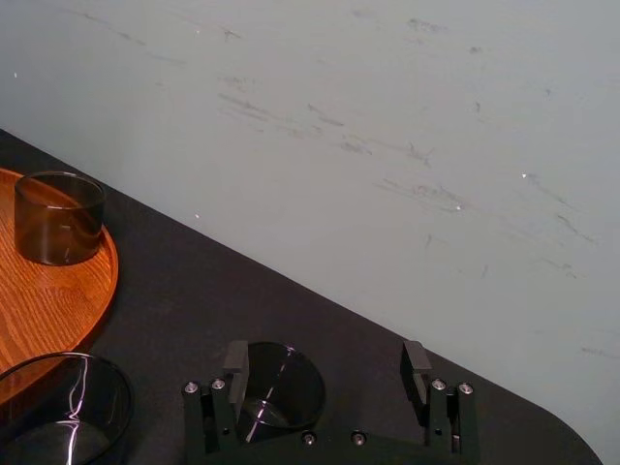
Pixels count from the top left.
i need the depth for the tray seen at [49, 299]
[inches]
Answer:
~11.6in
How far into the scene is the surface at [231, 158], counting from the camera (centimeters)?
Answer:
~43.2cm
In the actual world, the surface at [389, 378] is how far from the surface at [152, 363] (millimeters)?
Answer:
~211mm
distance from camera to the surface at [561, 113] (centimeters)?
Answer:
~32.8cm
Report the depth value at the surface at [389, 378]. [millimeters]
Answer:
~360mm
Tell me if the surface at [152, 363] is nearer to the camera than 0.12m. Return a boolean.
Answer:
false
